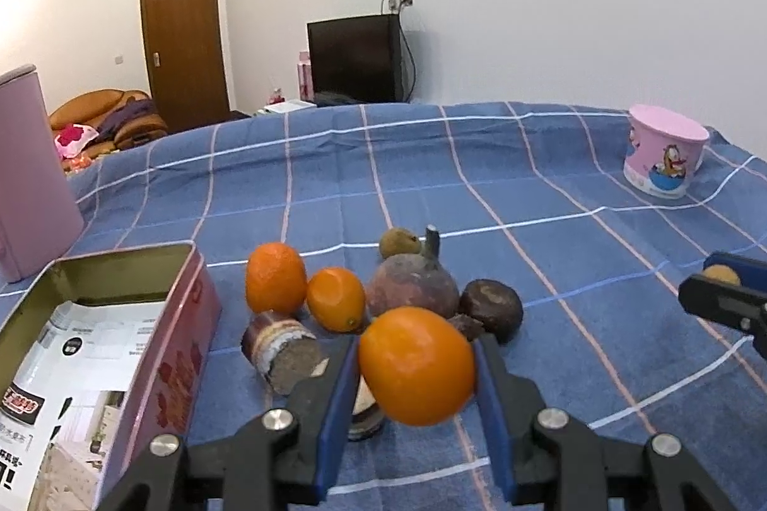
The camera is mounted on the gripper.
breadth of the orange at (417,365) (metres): 0.032
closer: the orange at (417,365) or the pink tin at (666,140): orange
